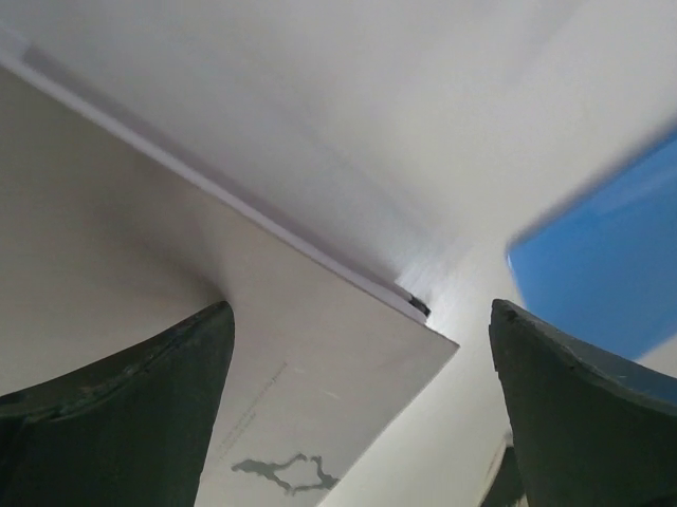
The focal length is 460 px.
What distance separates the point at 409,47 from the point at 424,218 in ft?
0.231

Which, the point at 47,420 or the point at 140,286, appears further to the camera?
the point at 140,286

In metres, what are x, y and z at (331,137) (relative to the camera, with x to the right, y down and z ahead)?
(-0.002, -0.043, 0.170)

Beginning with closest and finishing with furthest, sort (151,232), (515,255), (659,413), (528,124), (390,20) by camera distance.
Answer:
(659,413)
(151,232)
(390,20)
(528,124)
(515,255)

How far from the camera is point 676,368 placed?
33.3 centimetres

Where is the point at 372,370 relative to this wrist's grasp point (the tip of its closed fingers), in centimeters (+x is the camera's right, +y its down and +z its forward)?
(0.7, 2.9, 3.3)

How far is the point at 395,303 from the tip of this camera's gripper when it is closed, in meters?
0.063

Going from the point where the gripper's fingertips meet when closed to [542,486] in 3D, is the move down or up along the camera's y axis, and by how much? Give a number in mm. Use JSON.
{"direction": "down", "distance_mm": 36}

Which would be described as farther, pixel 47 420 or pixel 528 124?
pixel 528 124

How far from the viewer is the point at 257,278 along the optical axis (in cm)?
15.0

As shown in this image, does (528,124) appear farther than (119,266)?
Yes

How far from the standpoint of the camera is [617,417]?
71 mm

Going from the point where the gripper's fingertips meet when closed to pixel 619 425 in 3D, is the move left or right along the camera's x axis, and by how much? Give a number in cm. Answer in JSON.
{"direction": "right", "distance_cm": 3.9}

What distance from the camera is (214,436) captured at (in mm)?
176

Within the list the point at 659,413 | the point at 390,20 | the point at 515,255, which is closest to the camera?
the point at 659,413

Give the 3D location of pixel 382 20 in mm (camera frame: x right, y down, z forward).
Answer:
(15, -81, 156)

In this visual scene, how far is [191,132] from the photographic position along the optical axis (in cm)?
15.5

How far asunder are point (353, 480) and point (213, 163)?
20.9 cm

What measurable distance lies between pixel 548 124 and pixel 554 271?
0.084m

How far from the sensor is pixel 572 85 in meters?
0.190

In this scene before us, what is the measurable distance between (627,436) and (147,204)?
0.407 feet

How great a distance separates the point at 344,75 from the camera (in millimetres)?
161

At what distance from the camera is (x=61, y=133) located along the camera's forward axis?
117mm

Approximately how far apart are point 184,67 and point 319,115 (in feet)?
0.154

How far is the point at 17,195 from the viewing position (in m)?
0.120

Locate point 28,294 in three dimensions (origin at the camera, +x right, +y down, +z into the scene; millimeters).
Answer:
(-88, 12, 132)

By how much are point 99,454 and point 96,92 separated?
11.0 centimetres
